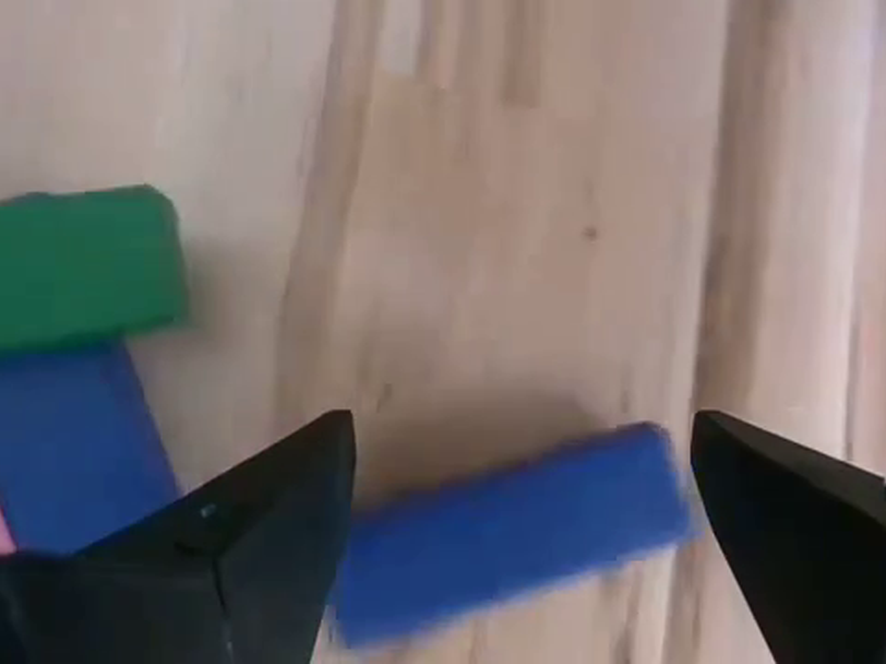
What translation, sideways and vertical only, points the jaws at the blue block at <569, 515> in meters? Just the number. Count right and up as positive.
0.007, -0.021

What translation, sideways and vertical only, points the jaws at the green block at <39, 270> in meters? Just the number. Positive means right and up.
-0.083, 0.031

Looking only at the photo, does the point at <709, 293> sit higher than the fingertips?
yes

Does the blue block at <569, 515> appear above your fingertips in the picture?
no

